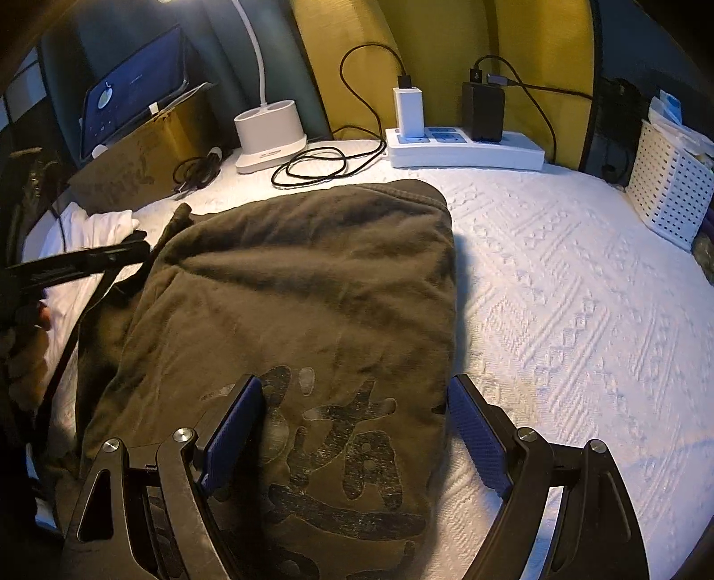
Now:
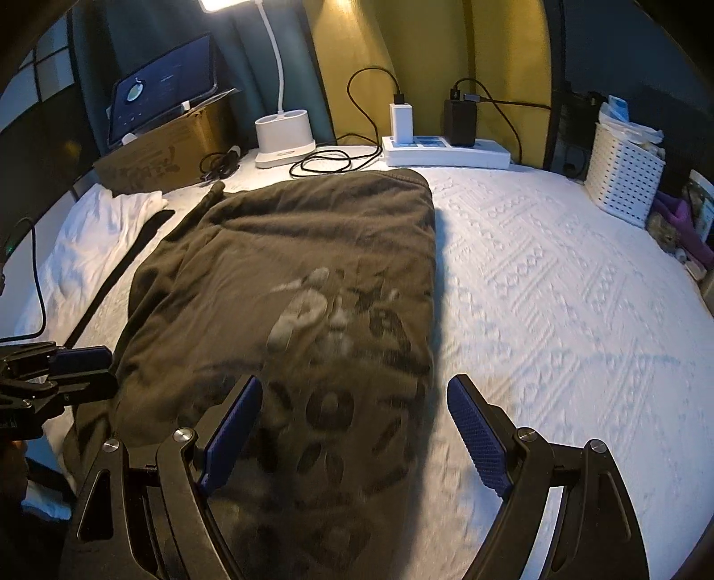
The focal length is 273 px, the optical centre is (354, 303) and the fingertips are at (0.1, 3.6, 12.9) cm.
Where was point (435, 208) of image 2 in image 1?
[455, 236]
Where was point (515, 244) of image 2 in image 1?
[560, 291]
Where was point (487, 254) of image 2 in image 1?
[525, 312]
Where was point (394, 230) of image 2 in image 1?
[396, 288]
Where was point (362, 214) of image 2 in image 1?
[351, 255]
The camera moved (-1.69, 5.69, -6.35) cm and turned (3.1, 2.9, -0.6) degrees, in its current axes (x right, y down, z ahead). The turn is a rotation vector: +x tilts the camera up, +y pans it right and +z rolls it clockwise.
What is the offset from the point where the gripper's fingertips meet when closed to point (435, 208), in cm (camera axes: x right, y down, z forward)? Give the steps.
Same point in image 1: (455, 236)
Lens distortion: too large to triangulate
Depth by eye ≈ 26.1 cm
Right of the camera ≈ 8.4 cm
Down from the camera ≈ -9.8 cm
Offset = (right, down, depth) - fingertips = (8.4, -9.8, 26.1) - (0.1, 3.6, 12.9) = (8.3, -13.4, 13.2) cm
Between the fingers? no
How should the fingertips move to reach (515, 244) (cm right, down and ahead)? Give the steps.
Same point in image 1: (560, 291)
Lens distortion: too large to triangulate
Depth by eye ≈ 21.5 cm
Right of the camera ≈ 14.8 cm
Down from the camera ≈ -5.4 cm
Offset = (right, down, depth) - fingertips = (14.8, -5.4, 21.5) - (0.1, 3.6, 12.9) = (14.7, -9.0, 8.6) cm
Between the fingers? no
